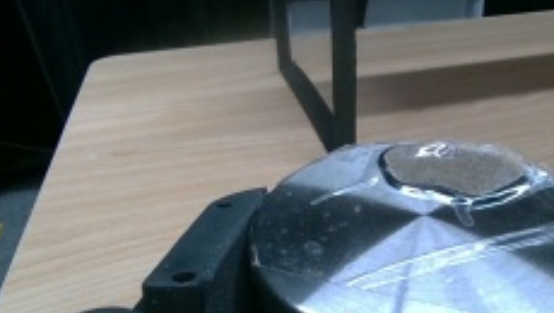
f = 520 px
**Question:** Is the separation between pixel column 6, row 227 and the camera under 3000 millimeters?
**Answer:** yes

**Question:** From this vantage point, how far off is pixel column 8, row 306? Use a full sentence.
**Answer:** From where the picture was taken, pixel column 8, row 306 is about 210 millimeters away.

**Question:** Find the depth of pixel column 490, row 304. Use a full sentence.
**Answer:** Judging by eye, pixel column 490, row 304 is 63 millimeters from the camera.

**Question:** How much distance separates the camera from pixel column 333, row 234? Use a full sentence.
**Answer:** Pixel column 333, row 234 sits 80 millimeters from the camera.

